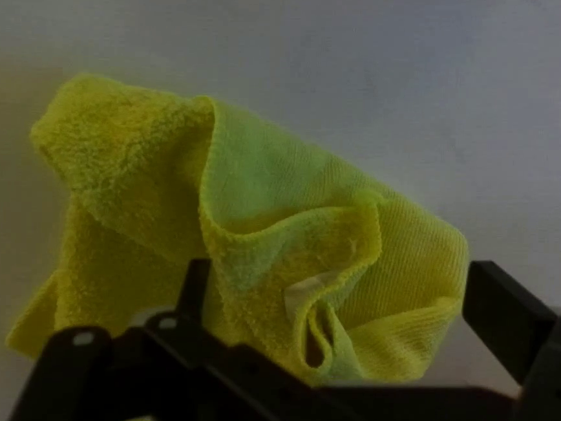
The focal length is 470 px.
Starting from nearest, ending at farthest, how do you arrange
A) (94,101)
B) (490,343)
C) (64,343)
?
1. (64,343)
2. (490,343)
3. (94,101)

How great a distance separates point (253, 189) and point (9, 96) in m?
0.110

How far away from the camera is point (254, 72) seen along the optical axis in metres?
0.210

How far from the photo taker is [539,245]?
27.1cm

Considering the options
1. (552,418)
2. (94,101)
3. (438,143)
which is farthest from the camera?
(438,143)

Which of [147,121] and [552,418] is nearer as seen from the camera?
[552,418]

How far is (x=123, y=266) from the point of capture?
211 mm

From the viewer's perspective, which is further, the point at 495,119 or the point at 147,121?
the point at 495,119

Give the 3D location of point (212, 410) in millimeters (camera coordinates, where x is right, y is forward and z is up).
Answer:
(-13, 93, -40)

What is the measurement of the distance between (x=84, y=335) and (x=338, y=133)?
0.156 m

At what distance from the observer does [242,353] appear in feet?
0.314

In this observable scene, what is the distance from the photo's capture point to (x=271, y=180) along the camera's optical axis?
0.192 m

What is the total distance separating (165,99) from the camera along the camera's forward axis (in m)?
0.173

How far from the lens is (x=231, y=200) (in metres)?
0.180

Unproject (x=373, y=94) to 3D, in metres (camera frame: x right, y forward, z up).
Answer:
(0.043, 0.225, 0.055)

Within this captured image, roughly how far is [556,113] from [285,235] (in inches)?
6.31

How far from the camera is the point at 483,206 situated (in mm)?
256

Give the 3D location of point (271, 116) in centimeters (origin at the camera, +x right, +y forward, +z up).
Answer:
(-0.5, 21.8, 4.3)

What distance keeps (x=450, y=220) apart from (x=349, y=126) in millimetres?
77

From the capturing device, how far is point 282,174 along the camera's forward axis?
0.195m

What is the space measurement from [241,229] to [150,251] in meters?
0.052

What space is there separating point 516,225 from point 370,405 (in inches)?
8.15

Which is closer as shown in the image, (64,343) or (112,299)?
(64,343)
